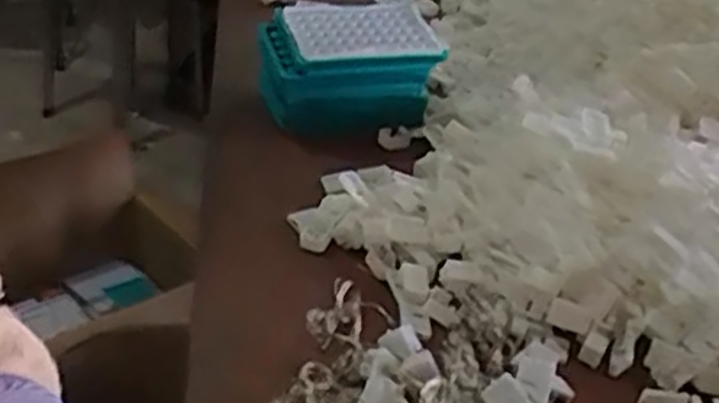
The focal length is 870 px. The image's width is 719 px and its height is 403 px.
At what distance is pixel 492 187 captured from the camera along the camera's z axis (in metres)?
0.647

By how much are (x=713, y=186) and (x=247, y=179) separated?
1.153ft

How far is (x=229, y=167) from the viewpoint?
730 mm

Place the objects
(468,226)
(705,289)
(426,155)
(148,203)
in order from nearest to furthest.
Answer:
(705,289), (468,226), (426,155), (148,203)

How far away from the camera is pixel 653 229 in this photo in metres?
0.593

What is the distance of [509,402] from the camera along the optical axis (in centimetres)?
47.1

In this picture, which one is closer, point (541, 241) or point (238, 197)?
point (541, 241)

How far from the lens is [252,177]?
71.4cm

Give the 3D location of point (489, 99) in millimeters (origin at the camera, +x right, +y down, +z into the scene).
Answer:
(123, -97, 832)

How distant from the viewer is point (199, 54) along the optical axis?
8.098ft

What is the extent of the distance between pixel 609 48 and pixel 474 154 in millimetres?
286

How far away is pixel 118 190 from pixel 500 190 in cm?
130.2

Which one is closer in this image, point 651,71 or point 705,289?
point 705,289

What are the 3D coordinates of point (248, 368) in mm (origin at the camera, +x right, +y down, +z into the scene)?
(-66, 100, 516)

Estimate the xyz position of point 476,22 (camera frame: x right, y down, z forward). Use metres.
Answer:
(0.139, -0.215, 1.050)

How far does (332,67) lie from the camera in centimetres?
74.6

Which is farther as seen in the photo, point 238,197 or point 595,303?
point 238,197

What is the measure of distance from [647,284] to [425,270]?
14.5 centimetres

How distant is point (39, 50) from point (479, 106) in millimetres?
2194

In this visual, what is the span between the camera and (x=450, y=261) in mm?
595

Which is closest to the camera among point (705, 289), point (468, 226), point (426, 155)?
point (705, 289)

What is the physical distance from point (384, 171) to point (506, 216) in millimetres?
111

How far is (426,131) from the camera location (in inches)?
30.44
